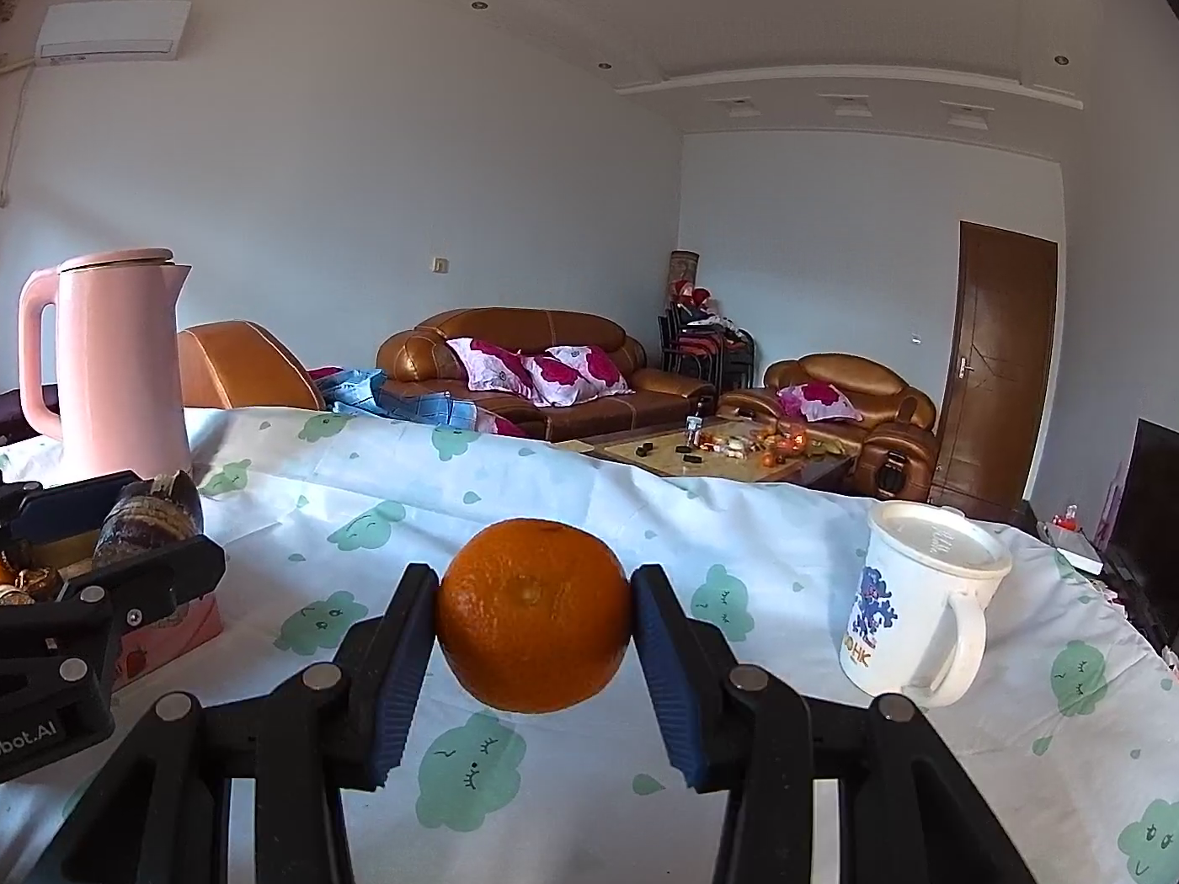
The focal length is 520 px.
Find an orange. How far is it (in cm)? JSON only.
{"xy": [536, 602], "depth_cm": 10.2}
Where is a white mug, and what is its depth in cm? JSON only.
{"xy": [934, 564], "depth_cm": 19.0}
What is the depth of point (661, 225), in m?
4.22
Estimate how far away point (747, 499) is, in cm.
36.6
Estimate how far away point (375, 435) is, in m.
0.45
